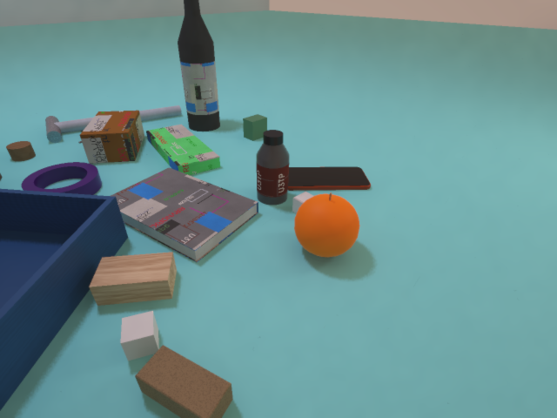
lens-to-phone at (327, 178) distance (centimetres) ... 57.7
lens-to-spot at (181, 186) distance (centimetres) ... 51.8
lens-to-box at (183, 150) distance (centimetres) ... 62.5
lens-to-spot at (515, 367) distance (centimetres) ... 30.2
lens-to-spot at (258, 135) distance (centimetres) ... 73.6
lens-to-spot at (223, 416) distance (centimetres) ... 26.2
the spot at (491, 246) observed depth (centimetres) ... 44.8
